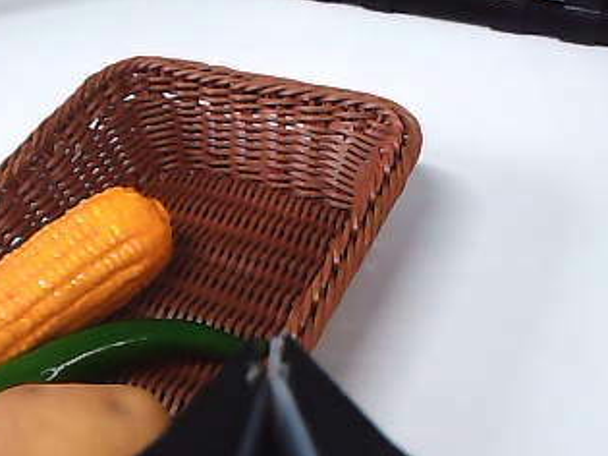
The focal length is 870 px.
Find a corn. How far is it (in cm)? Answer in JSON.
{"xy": [93, 257], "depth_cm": 39.3}
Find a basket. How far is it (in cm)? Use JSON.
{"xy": [278, 176], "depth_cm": 47.3}
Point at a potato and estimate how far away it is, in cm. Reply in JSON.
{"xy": [37, 447], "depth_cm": 31.0}
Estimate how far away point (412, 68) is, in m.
0.570
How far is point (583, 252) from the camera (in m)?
0.437
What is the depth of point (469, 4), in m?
0.588
